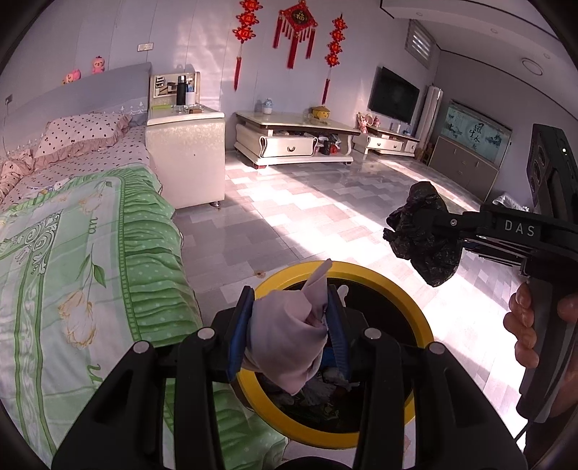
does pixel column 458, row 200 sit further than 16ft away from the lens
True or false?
False.

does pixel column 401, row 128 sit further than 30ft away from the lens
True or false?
False.

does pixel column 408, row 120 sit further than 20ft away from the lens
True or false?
False.

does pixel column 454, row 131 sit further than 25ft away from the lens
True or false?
False.

